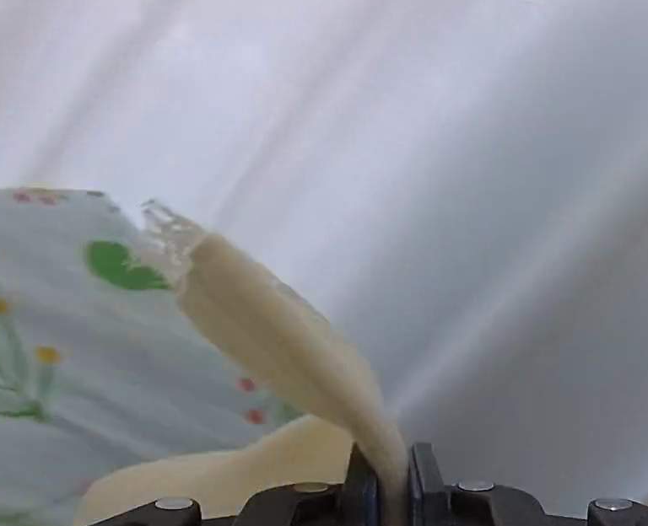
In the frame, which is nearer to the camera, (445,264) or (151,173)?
(445,264)

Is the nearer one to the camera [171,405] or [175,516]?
[175,516]

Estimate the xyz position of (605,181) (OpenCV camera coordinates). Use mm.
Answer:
(183, -56, 384)

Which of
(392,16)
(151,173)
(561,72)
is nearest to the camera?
(561,72)

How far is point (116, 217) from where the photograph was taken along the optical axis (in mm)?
528

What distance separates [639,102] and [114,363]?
14.92 inches

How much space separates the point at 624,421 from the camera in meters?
0.411

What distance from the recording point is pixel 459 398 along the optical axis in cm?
45.5

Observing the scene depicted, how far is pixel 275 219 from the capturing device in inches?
19.40

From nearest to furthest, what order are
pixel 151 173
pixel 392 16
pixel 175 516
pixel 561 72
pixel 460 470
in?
pixel 175 516 → pixel 561 72 → pixel 392 16 → pixel 460 470 → pixel 151 173

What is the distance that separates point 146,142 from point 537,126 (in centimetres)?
30.6

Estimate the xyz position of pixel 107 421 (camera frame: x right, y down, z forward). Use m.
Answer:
(-0.127, 0.089, 0.343)

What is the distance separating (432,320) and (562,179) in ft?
0.456

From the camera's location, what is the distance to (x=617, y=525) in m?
0.080

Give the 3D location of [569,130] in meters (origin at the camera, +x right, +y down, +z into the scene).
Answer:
(0.160, -0.090, 0.389)

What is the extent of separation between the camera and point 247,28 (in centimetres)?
45.1

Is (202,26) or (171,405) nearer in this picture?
(171,405)

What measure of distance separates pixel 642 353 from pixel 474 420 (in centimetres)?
13.5

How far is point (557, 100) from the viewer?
38.8 centimetres

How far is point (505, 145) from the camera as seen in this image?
0.408 metres

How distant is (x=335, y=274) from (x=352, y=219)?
0.045m

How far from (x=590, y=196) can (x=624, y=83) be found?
0.265ft

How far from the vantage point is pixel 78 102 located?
46.9 cm
